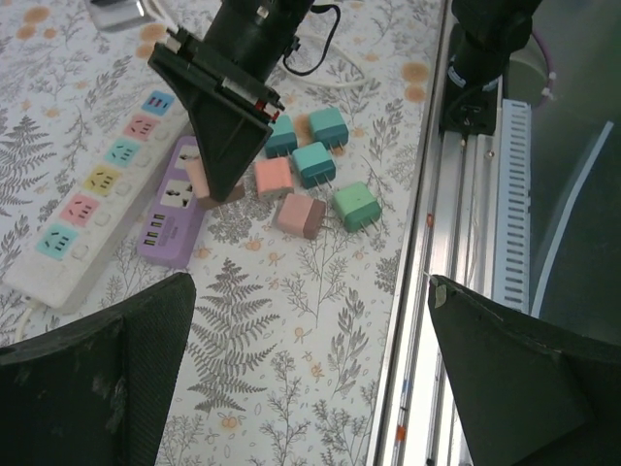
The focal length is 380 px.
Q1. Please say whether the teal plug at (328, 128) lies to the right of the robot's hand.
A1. Yes.

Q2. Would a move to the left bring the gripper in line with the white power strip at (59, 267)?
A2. Yes.

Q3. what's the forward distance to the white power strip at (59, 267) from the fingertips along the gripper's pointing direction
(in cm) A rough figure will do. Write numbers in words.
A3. Fourteen centimetres.

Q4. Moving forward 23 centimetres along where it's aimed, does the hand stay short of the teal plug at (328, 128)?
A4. Yes.

